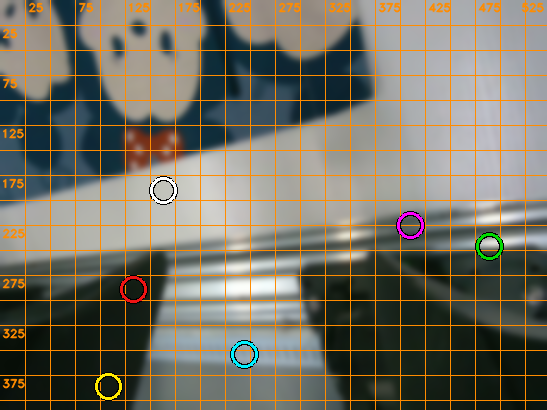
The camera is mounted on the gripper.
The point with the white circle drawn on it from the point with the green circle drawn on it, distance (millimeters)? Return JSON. {"answer_mm": 305}
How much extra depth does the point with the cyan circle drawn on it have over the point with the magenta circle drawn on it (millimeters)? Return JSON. {"answer_mm": 102}
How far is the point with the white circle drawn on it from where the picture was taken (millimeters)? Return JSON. {"answer_mm": 354}
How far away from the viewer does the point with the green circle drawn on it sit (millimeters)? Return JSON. {"answer_mm": 260}
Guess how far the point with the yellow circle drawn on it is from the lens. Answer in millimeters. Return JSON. {"answer_mm": 95}
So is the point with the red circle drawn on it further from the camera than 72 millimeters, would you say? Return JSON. {"answer": true}
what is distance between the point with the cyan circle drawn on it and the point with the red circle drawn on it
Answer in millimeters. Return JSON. {"answer_mm": 307}
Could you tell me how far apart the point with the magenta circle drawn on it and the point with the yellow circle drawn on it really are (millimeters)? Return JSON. {"answer_mm": 251}
